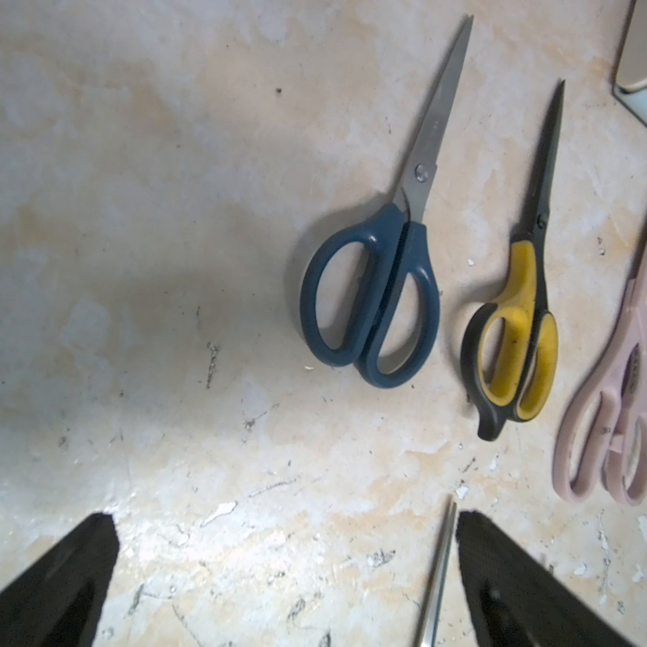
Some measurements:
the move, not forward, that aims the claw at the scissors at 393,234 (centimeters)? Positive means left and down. [-4.1, -5.1]
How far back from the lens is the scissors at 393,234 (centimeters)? 15.2
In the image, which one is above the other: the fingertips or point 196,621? the fingertips
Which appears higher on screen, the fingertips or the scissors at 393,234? the scissors at 393,234
